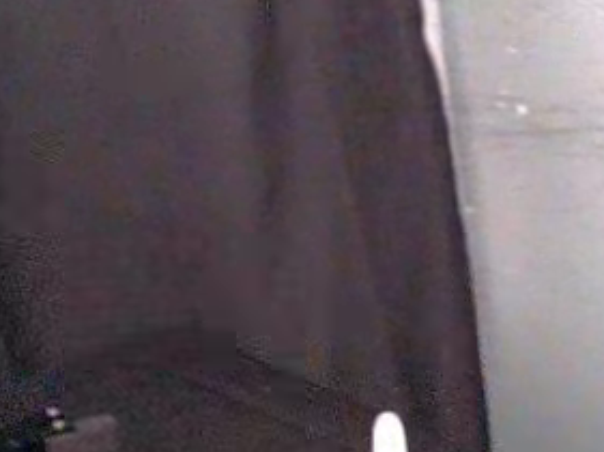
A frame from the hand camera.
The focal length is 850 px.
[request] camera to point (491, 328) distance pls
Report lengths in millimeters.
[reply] 945 mm
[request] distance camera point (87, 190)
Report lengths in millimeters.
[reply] 846 mm
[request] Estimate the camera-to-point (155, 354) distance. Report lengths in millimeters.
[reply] 845 mm
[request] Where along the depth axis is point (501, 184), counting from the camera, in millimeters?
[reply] 874 mm
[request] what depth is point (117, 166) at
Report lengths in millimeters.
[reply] 853 mm
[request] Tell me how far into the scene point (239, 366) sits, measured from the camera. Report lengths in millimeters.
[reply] 780 mm
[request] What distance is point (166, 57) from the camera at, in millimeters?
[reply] 840 mm
